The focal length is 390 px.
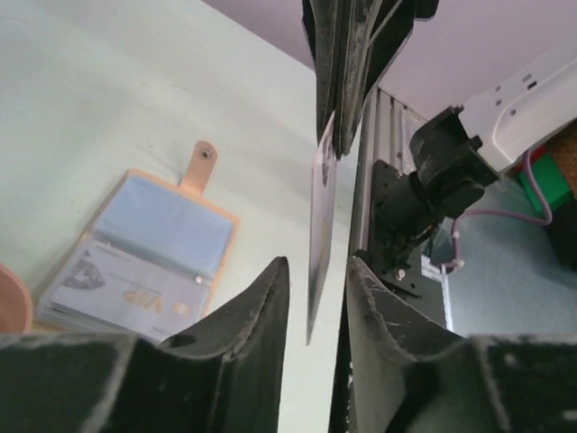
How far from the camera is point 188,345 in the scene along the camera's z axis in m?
0.070

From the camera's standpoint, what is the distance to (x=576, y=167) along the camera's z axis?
62.1 cm

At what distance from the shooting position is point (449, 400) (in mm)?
43

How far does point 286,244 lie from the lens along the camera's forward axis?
381 millimetres

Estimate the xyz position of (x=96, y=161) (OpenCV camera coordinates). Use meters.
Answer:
(-0.159, -0.046, 0.337)

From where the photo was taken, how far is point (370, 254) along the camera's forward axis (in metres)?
0.414

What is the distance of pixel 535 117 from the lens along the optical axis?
1.062ft

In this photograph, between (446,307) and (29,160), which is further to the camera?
(446,307)

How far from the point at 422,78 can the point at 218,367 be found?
702mm

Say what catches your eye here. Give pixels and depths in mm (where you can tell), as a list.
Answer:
- card (323,207)
- holder (153,238): 310 mm

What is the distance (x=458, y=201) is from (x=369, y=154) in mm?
187

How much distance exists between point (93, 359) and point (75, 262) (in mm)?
268

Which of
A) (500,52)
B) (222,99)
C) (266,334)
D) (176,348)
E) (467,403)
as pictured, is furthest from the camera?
(500,52)

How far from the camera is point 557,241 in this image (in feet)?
2.098

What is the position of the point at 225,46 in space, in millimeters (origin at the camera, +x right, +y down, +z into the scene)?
(-83, -228, 527)

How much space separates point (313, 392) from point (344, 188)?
0.813 feet

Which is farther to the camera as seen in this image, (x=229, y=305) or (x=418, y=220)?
(x=418, y=220)

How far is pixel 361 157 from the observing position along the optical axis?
1.751 ft
